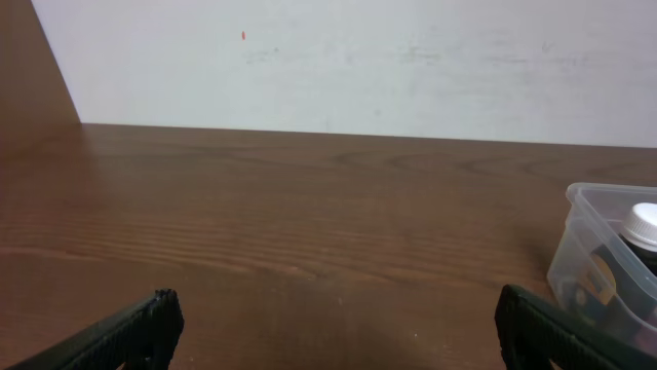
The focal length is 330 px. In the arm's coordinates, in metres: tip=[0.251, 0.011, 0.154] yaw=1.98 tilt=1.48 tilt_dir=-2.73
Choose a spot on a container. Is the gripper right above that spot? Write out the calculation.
Container: at (603, 201)
Spot straight below the gripper: below the picture
Error right in the picture: about 0.237 m
Error up in the picture: about 0.174 m
Picture right, in the arm's axes = (cos(yaw), sin(yaw)) = (cos(1.98), sin(1.98)) = (-0.398, 0.917)
Picture up, in the arm's axes = (-sin(yaw), cos(yaw)) = (-0.917, -0.398)
Move = error right * picture right + error up * picture up = 0.237 * (-0.398, 0.917) + 0.174 * (-0.917, -0.398) = (-0.254, 0.148) m
New position = tip + move = (0.251, 0.011) + (-0.254, 0.148) = (-0.003, 0.159) m
Length of the move = sqrt((-0.254)^2 + 0.148^2) = 0.294 m
Lined up (within 0.02 m)? 0.294 >= 0.02, so no
